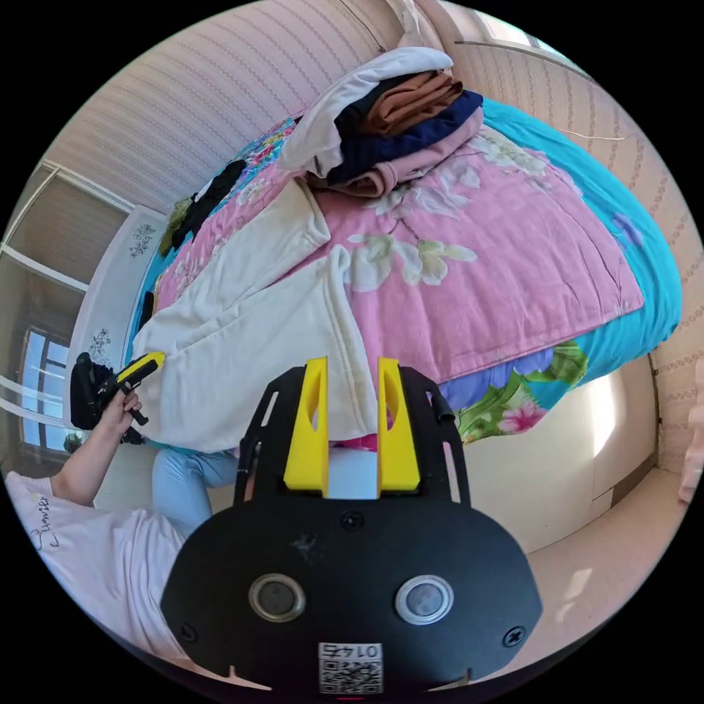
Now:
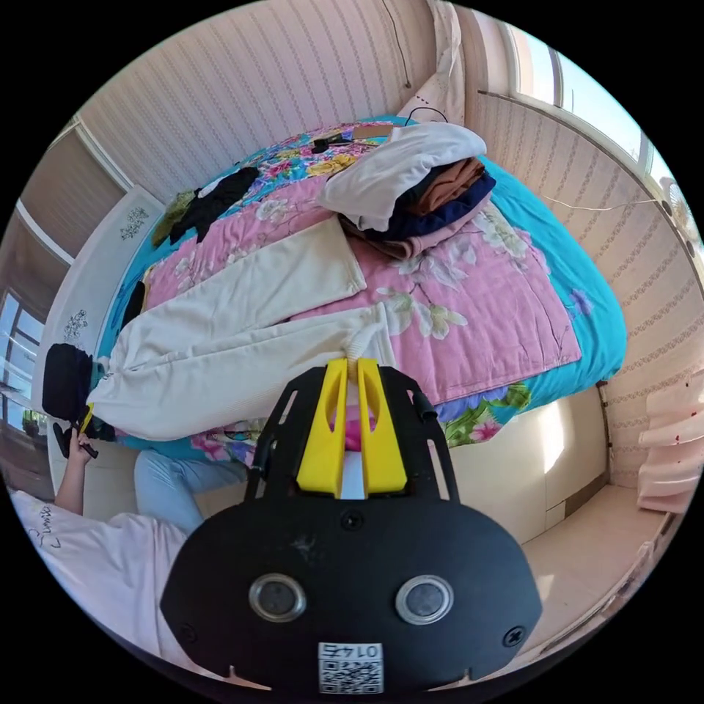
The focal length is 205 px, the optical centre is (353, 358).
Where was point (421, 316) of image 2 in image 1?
[405, 258]
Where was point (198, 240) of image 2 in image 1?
[192, 241]
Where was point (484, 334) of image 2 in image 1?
[505, 270]
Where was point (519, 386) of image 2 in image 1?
[570, 349]
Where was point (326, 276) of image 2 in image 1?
[286, 241]
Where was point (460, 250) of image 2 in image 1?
[456, 174]
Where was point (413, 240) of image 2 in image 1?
[381, 166]
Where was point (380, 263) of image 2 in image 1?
[352, 209]
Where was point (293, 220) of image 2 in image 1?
[267, 195]
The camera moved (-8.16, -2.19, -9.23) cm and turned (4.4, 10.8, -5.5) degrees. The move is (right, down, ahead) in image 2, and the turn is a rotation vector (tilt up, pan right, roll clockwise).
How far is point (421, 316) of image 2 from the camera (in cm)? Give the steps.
Match in image 1: (405, 258)
Lens distortion: too large to triangulate
Depth ≈ 31.4 cm
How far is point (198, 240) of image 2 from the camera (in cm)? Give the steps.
Match in image 1: (192, 241)
Lens distortion: too large to triangulate
Depth ≈ 58.3 cm
